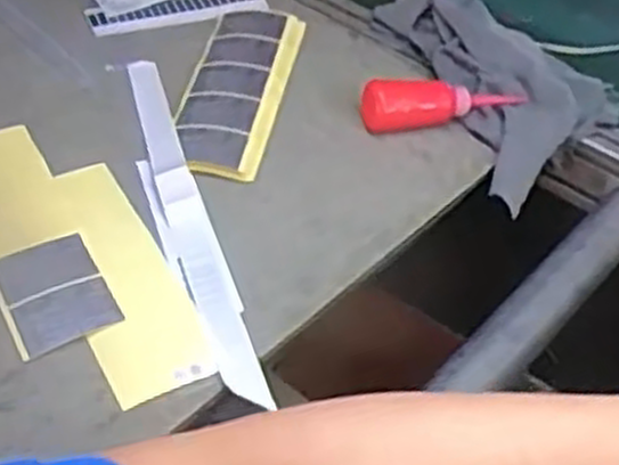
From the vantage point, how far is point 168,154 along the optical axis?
804 mm

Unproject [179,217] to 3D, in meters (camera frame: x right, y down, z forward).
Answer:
(-0.108, -0.013, 0.754)

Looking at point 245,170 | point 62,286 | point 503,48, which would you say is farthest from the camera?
point 503,48

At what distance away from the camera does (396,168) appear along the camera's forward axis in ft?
2.70

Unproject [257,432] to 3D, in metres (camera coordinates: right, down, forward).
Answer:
(-0.018, 0.067, 0.311)

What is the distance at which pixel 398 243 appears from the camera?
76.2cm

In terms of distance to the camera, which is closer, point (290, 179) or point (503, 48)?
point (290, 179)

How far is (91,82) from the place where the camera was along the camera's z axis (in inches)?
34.46

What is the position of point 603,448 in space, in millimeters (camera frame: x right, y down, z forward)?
(94, 69, 298)

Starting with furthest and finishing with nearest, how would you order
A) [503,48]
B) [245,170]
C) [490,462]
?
1. [503,48]
2. [245,170]
3. [490,462]

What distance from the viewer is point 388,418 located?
310 millimetres

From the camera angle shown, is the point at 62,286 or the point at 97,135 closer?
the point at 62,286

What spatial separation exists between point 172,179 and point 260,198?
79 mm

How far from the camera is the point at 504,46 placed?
0.91 m

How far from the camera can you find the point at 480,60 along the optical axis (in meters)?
0.89

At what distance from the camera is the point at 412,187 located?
0.80 metres

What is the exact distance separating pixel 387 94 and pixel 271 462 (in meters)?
0.59

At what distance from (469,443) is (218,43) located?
0.69 meters

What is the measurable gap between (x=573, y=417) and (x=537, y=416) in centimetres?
1.2

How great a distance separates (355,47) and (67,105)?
313mm

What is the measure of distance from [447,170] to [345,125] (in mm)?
118

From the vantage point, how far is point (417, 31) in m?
0.97

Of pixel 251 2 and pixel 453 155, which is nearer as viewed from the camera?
pixel 453 155
